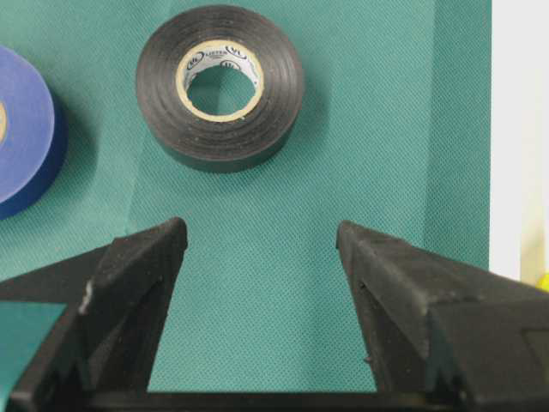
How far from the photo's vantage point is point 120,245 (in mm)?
123

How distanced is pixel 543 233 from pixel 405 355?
6.01 inches

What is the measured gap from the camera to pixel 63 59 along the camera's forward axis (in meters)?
0.25

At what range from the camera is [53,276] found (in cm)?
10.1

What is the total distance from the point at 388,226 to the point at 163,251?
5.21 inches

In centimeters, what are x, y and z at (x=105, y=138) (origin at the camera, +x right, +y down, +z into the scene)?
(-7.2, -3.3, 24.2)

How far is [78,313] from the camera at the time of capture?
0.09 meters

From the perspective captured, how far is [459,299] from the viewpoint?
91 millimetres

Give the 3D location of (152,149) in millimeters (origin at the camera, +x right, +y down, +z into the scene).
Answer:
(-52, -28, 243)

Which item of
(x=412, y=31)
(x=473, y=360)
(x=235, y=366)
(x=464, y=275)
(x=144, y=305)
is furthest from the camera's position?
(x=412, y=31)

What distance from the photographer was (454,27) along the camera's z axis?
262 millimetres

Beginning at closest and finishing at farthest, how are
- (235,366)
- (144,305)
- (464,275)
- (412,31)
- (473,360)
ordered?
(473,360), (464,275), (144,305), (235,366), (412,31)

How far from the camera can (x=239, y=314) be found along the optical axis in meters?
0.23

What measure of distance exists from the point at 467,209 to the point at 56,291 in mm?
194

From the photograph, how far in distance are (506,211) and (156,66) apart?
0.15 m

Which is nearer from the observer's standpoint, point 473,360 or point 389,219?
point 473,360

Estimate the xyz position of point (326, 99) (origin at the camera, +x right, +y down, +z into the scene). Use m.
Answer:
(0.025, -0.052, 0.252)

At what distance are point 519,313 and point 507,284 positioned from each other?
1.3 centimetres

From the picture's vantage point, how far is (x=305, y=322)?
23.1 cm

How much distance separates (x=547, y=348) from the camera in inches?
3.10

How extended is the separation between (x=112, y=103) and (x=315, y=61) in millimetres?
93

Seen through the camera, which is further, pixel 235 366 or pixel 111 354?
pixel 235 366
